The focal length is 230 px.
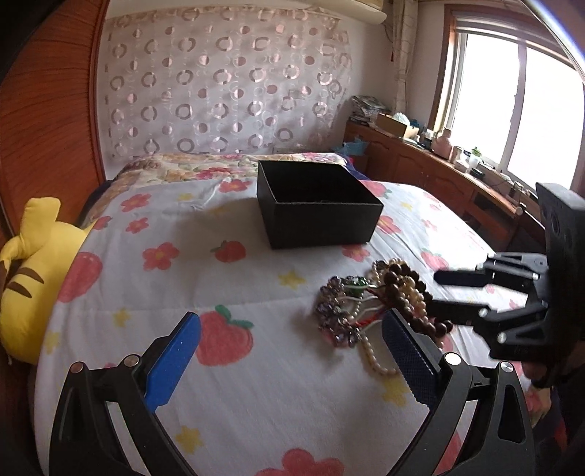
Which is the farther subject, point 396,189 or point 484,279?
point 396,189

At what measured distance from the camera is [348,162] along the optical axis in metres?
1.42

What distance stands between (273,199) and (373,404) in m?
0.20

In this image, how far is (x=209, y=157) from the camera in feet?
4.01

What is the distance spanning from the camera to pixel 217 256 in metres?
0.23

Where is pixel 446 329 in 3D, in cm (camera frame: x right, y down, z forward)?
(14.1, 7.4, 16.2)

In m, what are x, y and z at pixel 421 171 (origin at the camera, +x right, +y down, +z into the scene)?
(0.932, -0.560, 1.369)

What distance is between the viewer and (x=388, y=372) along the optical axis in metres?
0.15

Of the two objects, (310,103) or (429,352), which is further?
(310,103)

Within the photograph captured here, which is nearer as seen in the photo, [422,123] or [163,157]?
[163,157]

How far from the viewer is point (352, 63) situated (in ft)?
5.30

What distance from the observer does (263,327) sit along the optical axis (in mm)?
170

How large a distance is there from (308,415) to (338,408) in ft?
0.07

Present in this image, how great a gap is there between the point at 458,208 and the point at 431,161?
38.1cm

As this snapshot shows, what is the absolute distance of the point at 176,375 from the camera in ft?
0.24

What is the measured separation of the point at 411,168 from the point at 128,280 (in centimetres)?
176.9

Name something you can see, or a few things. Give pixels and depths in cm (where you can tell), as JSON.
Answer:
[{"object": "open black box", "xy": [318, 204], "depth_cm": 21.8}, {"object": "yellow striped plush toy", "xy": [33, 270]}, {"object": "patterned curtain", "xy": [227, 84], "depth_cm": 149.3}, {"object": "cluttered wooden counter", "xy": [439, 172], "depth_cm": 121.7}, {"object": "flower-print quilt", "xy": [227, 285], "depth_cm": 19.8}]

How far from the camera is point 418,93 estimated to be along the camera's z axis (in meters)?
1.52
